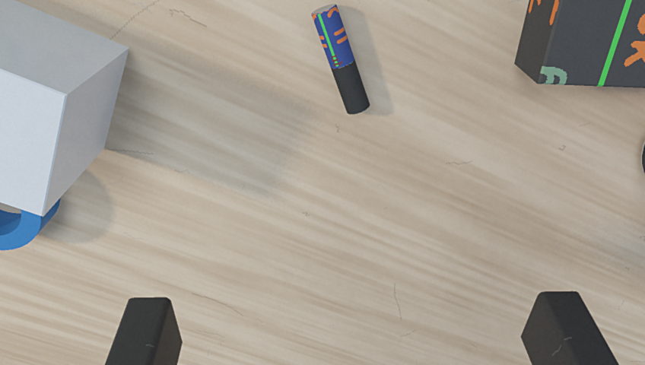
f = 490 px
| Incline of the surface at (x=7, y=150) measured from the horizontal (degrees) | 0 |
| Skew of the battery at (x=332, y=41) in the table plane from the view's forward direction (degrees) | 21 |
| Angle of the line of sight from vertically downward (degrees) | 30 |
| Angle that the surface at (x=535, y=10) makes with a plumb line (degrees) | 0 |
